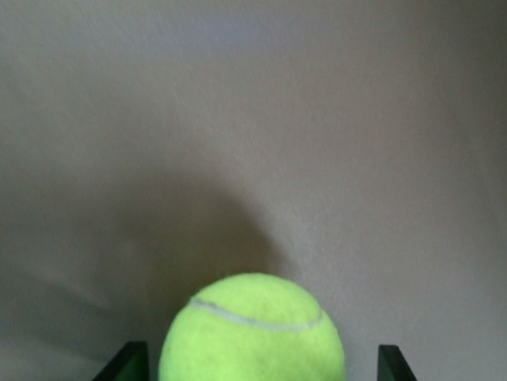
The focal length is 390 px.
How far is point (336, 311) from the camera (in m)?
0.201
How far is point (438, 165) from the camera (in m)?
0.204
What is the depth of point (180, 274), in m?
0.162
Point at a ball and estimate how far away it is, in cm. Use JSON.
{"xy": [252, 366], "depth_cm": 12.6}
